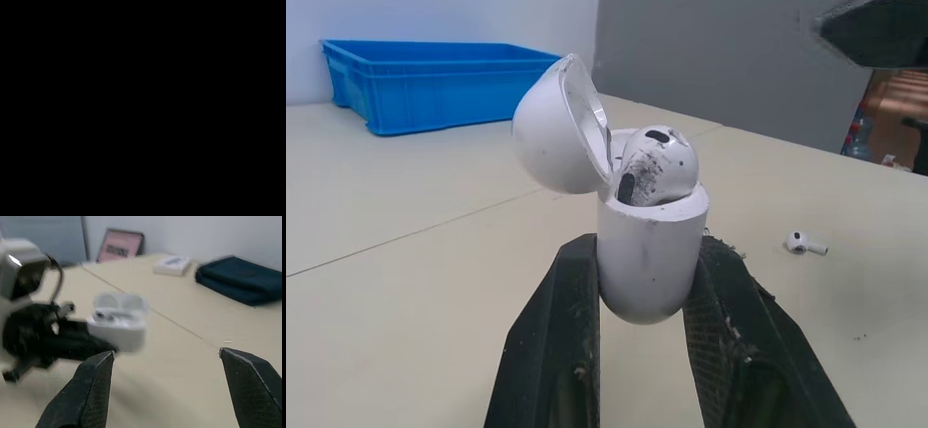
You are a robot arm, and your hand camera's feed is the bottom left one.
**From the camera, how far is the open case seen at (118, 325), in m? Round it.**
0.19 meters

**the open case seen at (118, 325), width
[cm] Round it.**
6 centimeters

